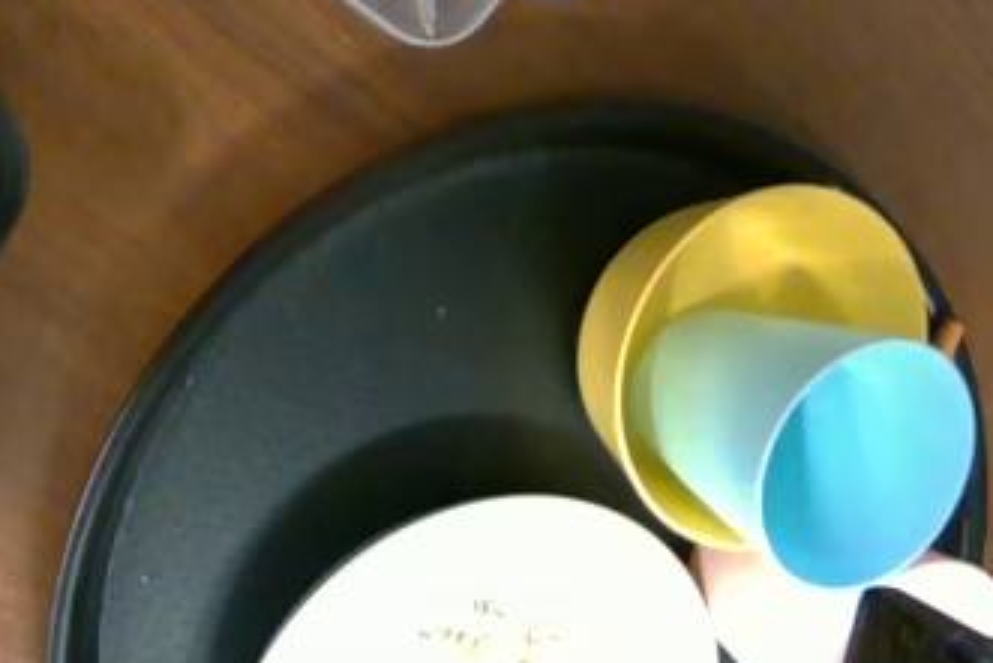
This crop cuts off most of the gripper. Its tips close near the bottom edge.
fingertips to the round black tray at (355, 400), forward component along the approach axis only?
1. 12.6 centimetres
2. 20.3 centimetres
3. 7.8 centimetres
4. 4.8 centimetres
2
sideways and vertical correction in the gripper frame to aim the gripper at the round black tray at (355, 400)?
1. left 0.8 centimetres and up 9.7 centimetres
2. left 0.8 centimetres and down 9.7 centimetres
2
